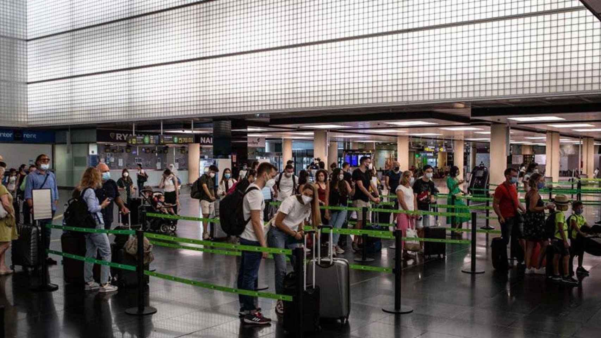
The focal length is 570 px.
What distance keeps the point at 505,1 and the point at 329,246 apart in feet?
33.5

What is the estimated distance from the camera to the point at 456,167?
14.1m

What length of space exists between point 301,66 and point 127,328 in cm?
1268

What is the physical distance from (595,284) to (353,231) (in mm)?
3816

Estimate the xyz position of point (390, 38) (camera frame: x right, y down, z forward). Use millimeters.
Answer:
(2527, -3664, 16031)

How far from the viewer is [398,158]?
3459cm

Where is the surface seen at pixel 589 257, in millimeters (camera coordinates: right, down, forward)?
(5552, 1695, 10969)

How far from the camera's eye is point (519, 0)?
1398 cm

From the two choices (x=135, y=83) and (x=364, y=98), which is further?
(x=135, y=83)

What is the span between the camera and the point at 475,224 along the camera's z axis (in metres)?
9.41

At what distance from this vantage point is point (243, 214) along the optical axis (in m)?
6.41

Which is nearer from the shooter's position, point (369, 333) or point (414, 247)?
point (369, 333)

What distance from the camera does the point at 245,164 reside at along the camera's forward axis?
19438mm

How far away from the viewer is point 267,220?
14.4 meters

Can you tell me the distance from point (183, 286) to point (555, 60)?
33.7 ft

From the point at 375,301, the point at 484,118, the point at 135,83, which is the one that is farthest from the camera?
the point at 135,83

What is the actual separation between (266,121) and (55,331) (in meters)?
16.9

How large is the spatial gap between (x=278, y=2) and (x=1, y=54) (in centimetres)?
1570

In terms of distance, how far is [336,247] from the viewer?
439 inches

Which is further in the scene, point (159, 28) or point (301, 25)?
point (159, 28)

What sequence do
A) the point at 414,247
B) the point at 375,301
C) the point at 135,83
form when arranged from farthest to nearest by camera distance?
the point at 135,83, the point at 414,247, the point at 375,301

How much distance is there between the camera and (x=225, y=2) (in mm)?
19328

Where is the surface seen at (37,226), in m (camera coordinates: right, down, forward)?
(-4.43, 0.97, 9.64)
